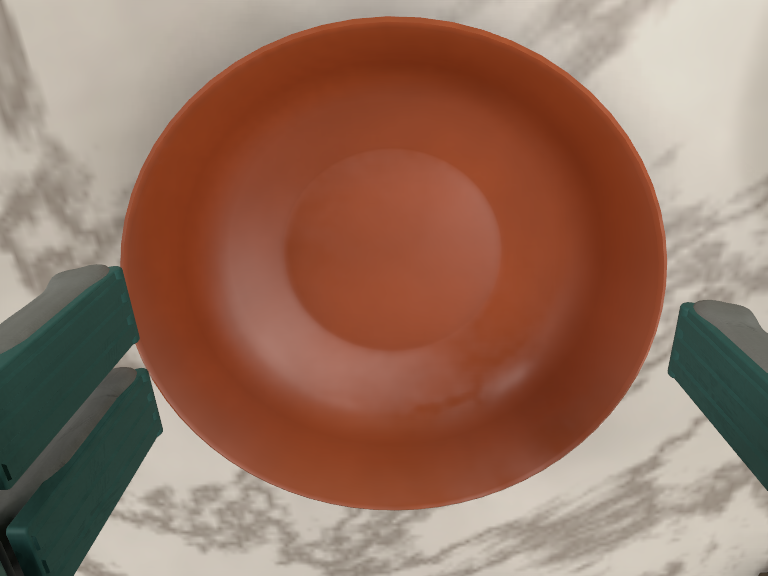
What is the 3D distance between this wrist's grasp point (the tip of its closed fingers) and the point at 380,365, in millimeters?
126

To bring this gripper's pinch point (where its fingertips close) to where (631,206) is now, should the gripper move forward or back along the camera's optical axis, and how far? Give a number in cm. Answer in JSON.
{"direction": "forward", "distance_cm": 5.3}

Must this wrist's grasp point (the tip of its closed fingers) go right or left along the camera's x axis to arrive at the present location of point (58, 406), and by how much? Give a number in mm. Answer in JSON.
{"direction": "left", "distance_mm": 62}

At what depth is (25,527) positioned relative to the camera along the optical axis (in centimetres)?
9.3

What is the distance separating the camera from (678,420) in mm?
279

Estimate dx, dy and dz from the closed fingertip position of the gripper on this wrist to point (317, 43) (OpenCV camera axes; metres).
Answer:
(-0.023, -0.082, 0.030)

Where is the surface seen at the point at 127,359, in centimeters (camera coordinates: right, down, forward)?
(-11.9, 3.3, 26.8)

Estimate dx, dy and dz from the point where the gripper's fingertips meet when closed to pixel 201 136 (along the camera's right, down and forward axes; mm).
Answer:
(-63, -61, 50)

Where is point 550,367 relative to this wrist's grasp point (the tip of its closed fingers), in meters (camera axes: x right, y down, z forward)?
(0.063, 0.020, 0.103)

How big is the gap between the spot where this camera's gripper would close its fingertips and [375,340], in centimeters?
12.2

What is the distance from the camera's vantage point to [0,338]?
0.310ft

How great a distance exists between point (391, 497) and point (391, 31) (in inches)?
6.78

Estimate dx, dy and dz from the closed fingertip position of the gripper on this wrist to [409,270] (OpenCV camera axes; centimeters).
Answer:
(0.6, -2.0, 10.7)

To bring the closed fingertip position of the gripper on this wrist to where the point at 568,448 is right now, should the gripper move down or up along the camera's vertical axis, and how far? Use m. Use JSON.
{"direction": "down", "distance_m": 0.047}

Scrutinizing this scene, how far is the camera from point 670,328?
25.7cm

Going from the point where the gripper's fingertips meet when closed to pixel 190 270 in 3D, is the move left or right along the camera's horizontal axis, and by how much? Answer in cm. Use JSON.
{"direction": "left", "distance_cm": 7.8}

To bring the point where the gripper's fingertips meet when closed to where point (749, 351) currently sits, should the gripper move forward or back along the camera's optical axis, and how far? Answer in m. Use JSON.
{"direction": "back", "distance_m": 0.026}

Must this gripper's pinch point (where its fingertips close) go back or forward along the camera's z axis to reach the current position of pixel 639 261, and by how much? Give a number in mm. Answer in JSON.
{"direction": "forward", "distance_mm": 61}

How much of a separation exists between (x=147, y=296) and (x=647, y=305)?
0.561 ft

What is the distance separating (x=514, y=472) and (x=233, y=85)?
172mm
